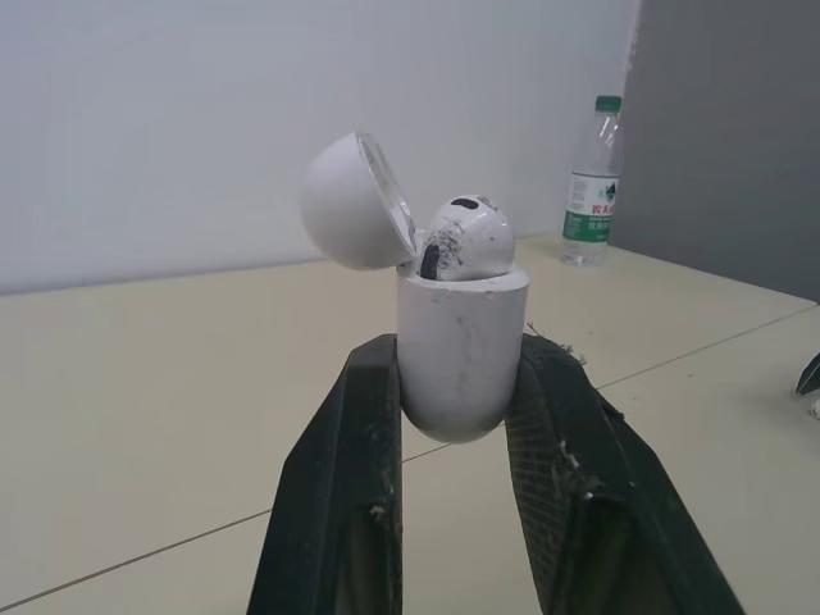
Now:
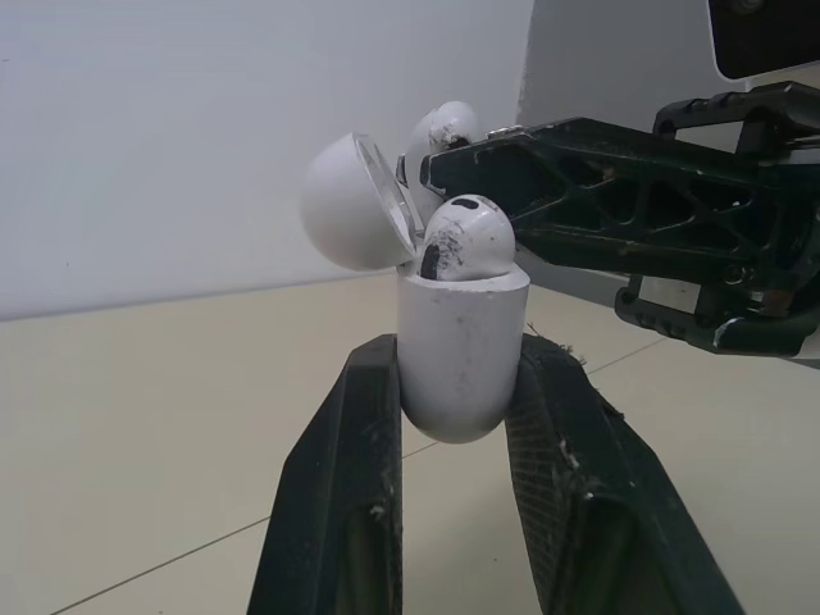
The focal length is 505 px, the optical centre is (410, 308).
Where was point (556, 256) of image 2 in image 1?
moved
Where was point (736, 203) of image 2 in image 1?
moved
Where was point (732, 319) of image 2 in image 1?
out of view
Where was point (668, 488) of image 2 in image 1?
on the gripper
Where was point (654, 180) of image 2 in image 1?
moved
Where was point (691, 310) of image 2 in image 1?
moved
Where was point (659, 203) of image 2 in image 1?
moved
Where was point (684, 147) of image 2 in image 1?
moved
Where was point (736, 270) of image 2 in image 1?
moved
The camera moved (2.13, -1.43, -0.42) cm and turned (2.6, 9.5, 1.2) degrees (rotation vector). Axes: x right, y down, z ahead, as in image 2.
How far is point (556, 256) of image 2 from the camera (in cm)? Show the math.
Match in image 1: it moved, so can't triangulate
Estimated depth: about 9.7 cm
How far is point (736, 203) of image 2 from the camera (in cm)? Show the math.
Match in image 1: it moved, so can't triangulate
Estimated depth: about 9.9 cm
